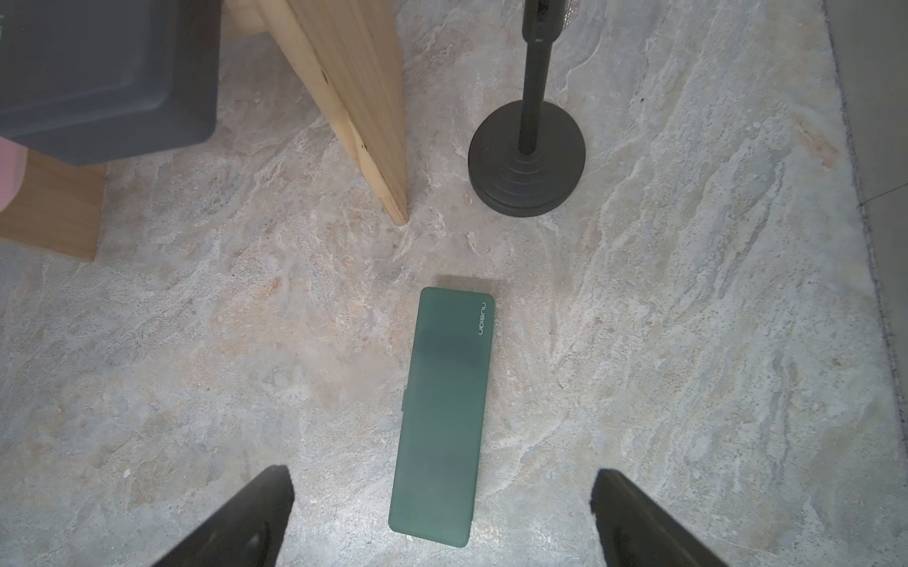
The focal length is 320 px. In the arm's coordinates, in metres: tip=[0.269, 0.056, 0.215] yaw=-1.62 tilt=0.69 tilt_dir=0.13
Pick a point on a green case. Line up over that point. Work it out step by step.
Green case: pixel (441, 417)
Spot straight below the gripper: (474, 412)
Error right in the picture ≈ -0.029 m
Error up in the picture ≈ -0.004 m
Picture right, in the arm's axes = (cos(yaw), sin(yaw)) = (cos(-1.62), sin(-1.62)) = (-0.049, -0.999)
Picture up, in the arm's axes = (-sin(yaw), cos(yaw)) = (0.999, -0.049)
Move = error right × picture right + error up × picture up = -0.029 × (-0.049, -0.999) + (-0.004) × (0.999, -0.049) = (-0.003, 0.029) m
Target = tip + move = (0.269, 0.056) + (-0.003, 0.029) = (0.266, 0.085) m
Distance to move = √((-0.003)² + 0.029²) = 0.029 m
Lined up already (within 0.02 m)? 0.029 ≥ 0.02, so no
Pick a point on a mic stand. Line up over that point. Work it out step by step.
Mic stand: pixel (528, 162)
Spot straight below the gripper: (474, 412)
Error right in the picture ≈ 0.056 m
Error up in the picture ≈ 0.216 m
Picture right, in the arm's axes = (cos(yaw), sin(yaw)) = (cos(-1.62), sin(-1.62)) = (-0.049, -0.999)
Picture up, in the arm's axes = (-sin(yaw), cos(yaw)) = (0.999, -0.049)
Move = error right × picture right + error up × picture up = 0.056 × (-0.049, -0.999) + 0.216 × (0.999, -0.049) = (0.213, -0.067) m
Target = tip + move = (0.269, 0.056) + (0.213, -0.067) = (0.482, -0.011) m
Distance to move = √(0.213² + (-0.067)²) = 0.223 m
Lined up already (within 0.02 m)? 0.223 ≥ 0.02, so no
